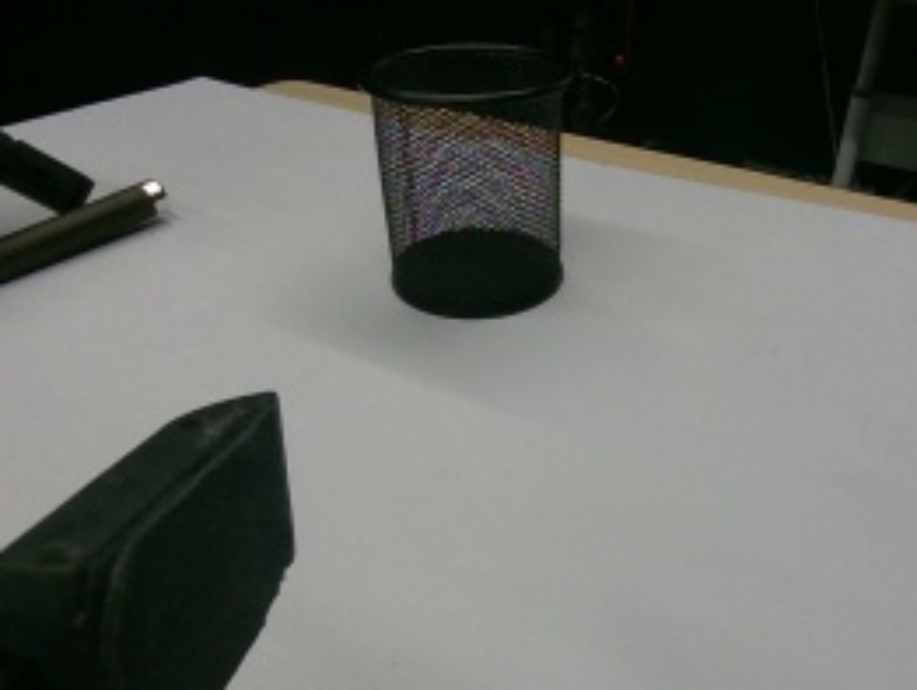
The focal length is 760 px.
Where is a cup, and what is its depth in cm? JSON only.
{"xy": [467, 99], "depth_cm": 28.3}
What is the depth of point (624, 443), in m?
0.275
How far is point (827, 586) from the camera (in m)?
0.222
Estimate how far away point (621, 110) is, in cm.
214.3
